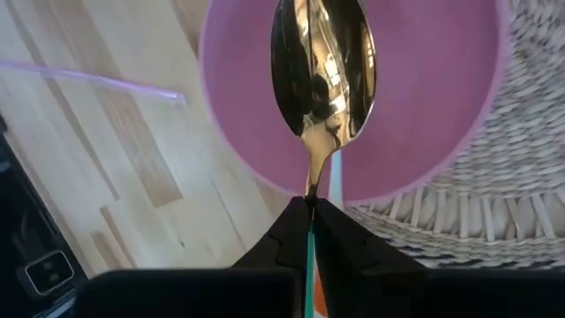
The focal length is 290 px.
<question>How far is the pink bowl at (424, 105) from me, looking through this camera?</question>
<answer>The depth at the pink bowl at (424, 105) is 161 mm.</answer>
<question>How far is the spoon at (322, 84) from me, looking through this camera?</question>
<answer>The depth at the spoon at (322, 84) is 97 mm.</answer>
<question>How far is the spot at (197, 246) from me, looking through this camera?</question>
<answer>The depth at the spot at (197, 246) is 313 mm.</answer>
<question>How far is the spot at (513, 206) from me, looking through this camera?</question>
<answer>The depth at the spot at (513, 206) is 194 mm.</answer>
<question>How far is the spot at (87, 117) from me, looking through this camera?</question>
<answer>The depth at the spot at (87, 117) is 319 mm.</answer>
<question>How far is the spot at (528, 171) from me, looking through this camera?</question>
<answer>The depth at the spot at (528, 171) is 186 mm.</answer>
